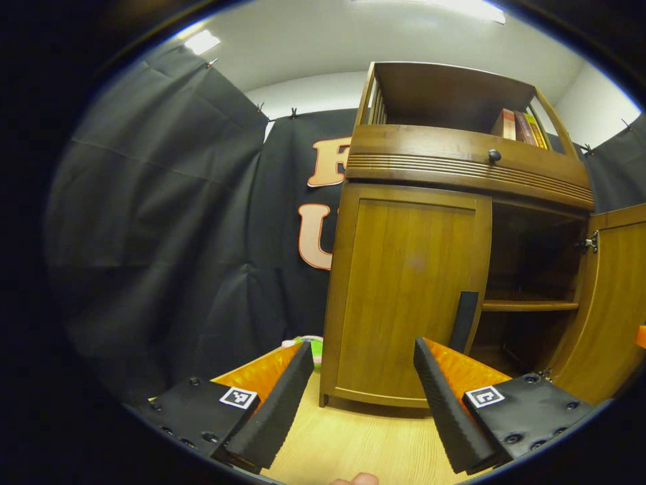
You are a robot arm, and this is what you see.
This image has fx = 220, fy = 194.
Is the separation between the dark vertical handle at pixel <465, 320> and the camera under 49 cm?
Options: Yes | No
Yes
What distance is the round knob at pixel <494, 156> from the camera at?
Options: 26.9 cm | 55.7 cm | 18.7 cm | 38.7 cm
26.9 cm
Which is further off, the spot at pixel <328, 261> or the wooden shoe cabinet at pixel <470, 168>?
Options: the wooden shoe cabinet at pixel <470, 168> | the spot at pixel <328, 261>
the spot at pixel <328, 261>
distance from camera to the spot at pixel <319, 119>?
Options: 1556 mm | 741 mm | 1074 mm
1074 mm
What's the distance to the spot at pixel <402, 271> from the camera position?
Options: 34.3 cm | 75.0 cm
34.3 cm
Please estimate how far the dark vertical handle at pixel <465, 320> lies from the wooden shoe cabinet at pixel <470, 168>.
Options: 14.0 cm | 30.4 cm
30.4 cm
